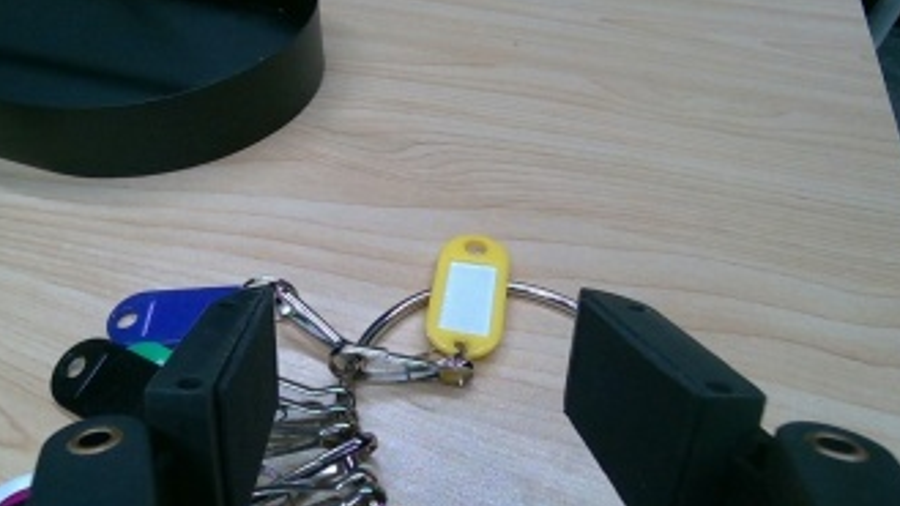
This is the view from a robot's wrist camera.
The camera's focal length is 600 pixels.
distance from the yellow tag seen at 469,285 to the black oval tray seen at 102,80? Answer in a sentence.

The 3D distance between the yellow tag seen at 469,285 and the black oval tray seen at 102,80 comes to 204 millimetres.

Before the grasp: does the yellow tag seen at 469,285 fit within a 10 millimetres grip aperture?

No

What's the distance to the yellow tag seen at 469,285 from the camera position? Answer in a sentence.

The camera sees the yellow tag seen at 469,285 at a depth of 175 millimetres.

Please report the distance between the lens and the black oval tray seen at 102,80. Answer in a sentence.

Relative to the camera, the black oval tray seen at 102,80 sits at a depth of 271 millimetres.

